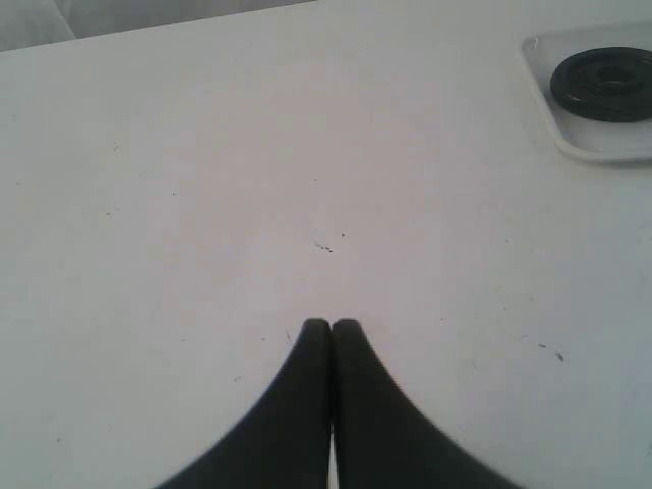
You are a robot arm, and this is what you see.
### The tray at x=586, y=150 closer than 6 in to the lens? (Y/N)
N

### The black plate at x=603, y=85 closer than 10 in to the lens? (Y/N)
N

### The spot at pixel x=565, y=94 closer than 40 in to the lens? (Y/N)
Y

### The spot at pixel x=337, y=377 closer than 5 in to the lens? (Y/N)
Y

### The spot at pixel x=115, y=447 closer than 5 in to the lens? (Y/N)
N

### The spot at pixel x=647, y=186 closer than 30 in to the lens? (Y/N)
Y

